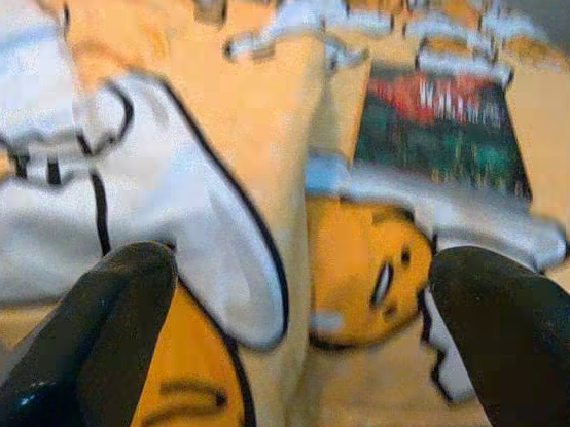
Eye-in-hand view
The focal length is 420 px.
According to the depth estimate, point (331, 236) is 30.2 cm from the camera.
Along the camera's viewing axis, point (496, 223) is 32.8 cm out.
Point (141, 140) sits 27.5 cm from the camera.
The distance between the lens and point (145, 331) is 8.5 cm.
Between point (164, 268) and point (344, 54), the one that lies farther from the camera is point (344, 54).
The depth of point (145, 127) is 28.2 cm.
